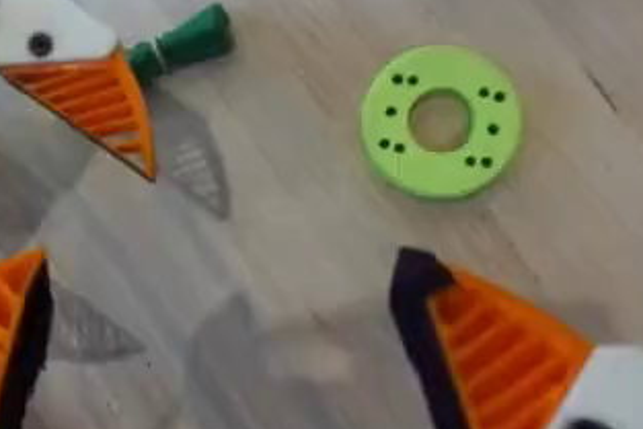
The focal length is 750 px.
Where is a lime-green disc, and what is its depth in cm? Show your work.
Location: (440, 68)
Edges: (362, 122), (520, 122)
Size in pixels = 520 - 362 = 158 px
Actual size ≈ 8.7 cm
Distance = focal length * actual size / size in pixels = 750 * 8.7 / 158 = 41.3 cm
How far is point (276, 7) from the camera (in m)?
0.47
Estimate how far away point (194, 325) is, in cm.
46.5
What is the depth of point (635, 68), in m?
0.43
